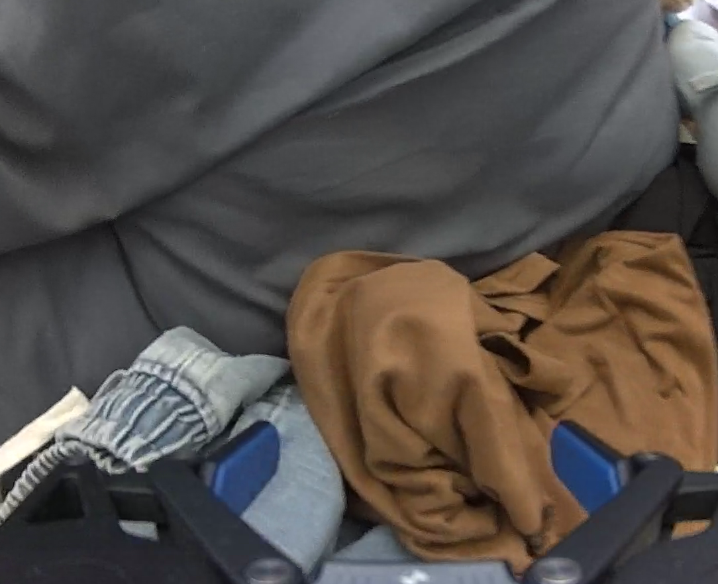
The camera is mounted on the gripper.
Question: distance camera the bulky grey duvet near <260, 63>
Answer: About 0.199 metres.

Question: distance camera the spot at pixel <467, 512>
Answer: About 0.210 metres.

Question: camera to the spot at pixel <695, 294> distance pls
Answer: About 0.293 metres.

Question: If I drew a straight line from the bulky grey duvet near <260, 63> to the spot at pixel <645, 90>, how long would it be?
Answer: About 0.257 metres.

Question: the depth at the spot at pixel <645, 90>?
Answer: About 0.287 metres.

Question: How much is the distance from the spot at pixel <364, 552> to the spot at pixel <467, 512>?
Answer: About 0.051 metres.

Question: Give me the direct distance from the spot at pixel <379, 417> to the spot at pixel <416, 116>.
Answer: About 0.146 metres.

